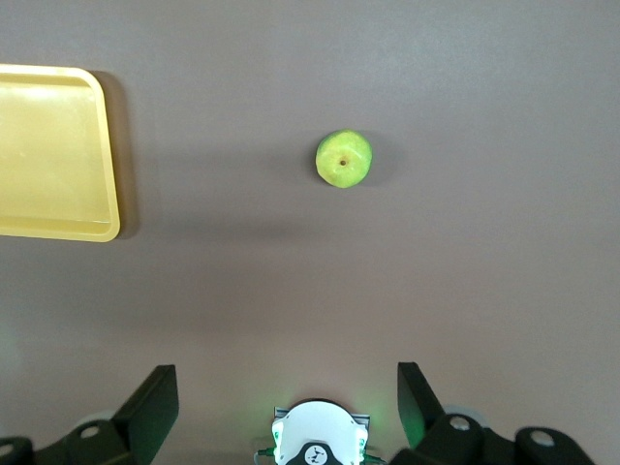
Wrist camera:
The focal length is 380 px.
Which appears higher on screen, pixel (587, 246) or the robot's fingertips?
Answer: pixel (587, 246)
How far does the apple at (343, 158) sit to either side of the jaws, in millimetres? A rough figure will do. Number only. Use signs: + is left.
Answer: -55
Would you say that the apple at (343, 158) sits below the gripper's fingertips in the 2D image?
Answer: no
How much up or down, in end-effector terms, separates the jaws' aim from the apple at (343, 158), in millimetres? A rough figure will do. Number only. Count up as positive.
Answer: 120
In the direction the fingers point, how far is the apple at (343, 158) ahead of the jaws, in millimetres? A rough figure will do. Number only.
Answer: 348
